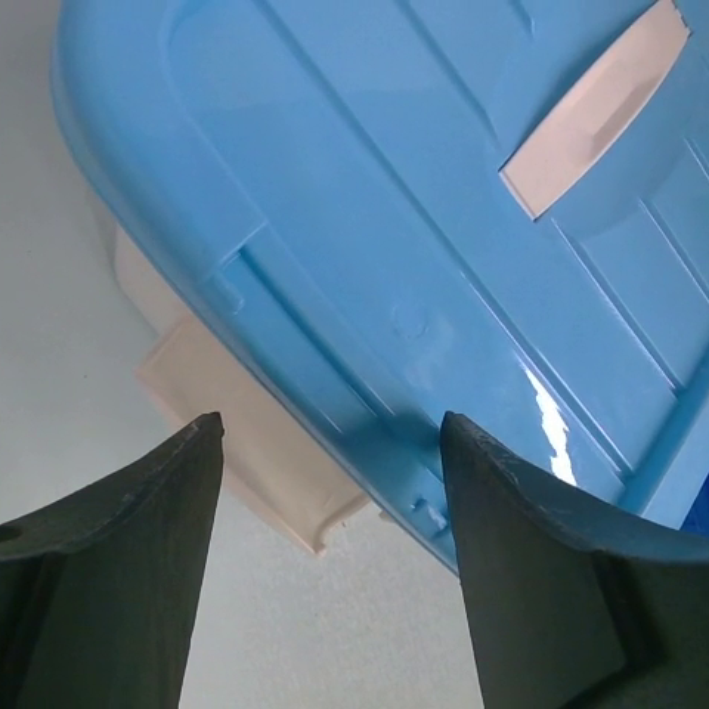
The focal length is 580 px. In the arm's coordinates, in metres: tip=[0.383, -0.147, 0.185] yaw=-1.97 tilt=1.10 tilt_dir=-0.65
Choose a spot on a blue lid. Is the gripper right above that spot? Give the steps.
Blue lid: pixel (300, 155)
Going straight down, the gripper lands at: (330, 427)
Error right in the picture ≈ -0.013 m
Error up in the picture ≈ 0.068 m
Picture right, in the arm's axes = (cos(yaw), sin(yaw)) = (cos(-1.97), sin(-1.97)) = (-0.389, -0.921)
Picture up, in the arm's axes = (-sin(yaw), cos(yaw)) = (0.921, -0.389)
Move = error right × picture right + error up × picture up = -0.013 × (-0.389, -0.921) + 0.068 × (0.921, -0.389) = (0.068, -0.014) m
Goal = tip + move = (0.383, -0.147) + (0.068, -0.014) = (0.451, -0.161) m
Distance to move = √(0.068² + (-0.014)²) = 0.069 m
Lined up (within 0.02 m)? 0.069 ≥ 0.02, so no
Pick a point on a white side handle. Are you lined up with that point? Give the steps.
White side handle: pixel (603, 104)
Going straight down, the gripper lands at: (330, 427)
Error right in the picture ≈ 0.105 m
Error up in the picture ≈ 0.117 m
Picture right, in the arm's axes = (cos(yaw), sin(yaw)) = (cos(-1.97), sin(-1.97)) = (-0.389, -0.921)
Picture up, in the arm's axes = (-sin(yaw), cos(yaw)) = (0.921, -0.389)
Move = error right × picture right + error up × picture up = 0.105 × (-0.389, -0.921) + 0.117 × (0.921, -0.389) = (0.067, -0.142) m
Goal = tip + move = (0.383, -0.147) + (0.067, -0.142) = (0.450, -0.289) m
Distance to move = √(0.067² + (-0.142)²) = 0.157 m
Lined up (within 0.02 m)? 0.157 ≥ 0.02, so no
